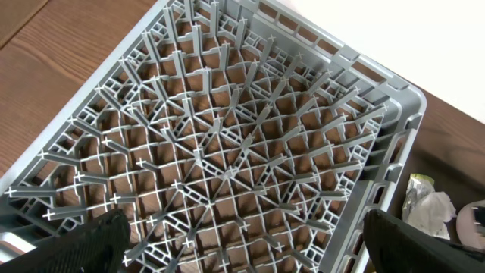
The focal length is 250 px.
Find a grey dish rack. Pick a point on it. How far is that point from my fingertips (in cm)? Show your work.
Where the fingertips would meet: pixel (241, 224), depth ≈ 9.5 cm
Grey dish rack: pixel (235, 130), depth ≈ 43.6 cm
Forward = object depth - fingertip depth = 43.6 - 9.5 = 34.1 cm
Right of the fingertips ≈ -1.5 cm
Down from the fingertips ≈ -4.6 cm
Straight-line distance = sqrt(forward^2 + right^2 + down^2) = sqrt(34.1^2 + (-1.5)^2 + (-4.6)^2) = 34.4 cm
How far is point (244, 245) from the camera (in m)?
0.393
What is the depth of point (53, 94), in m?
0.411
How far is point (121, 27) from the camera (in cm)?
45.8
